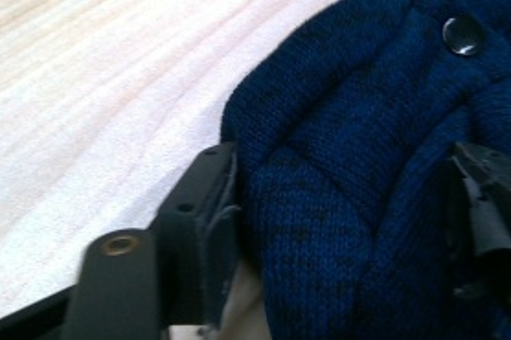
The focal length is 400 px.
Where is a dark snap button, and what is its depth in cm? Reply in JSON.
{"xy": [460, 34], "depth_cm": 10.4}
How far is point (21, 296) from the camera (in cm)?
9.7
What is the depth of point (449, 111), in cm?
9.8
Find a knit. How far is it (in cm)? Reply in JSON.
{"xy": [364, 160], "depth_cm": 9.1}
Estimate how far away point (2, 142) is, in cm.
11.0
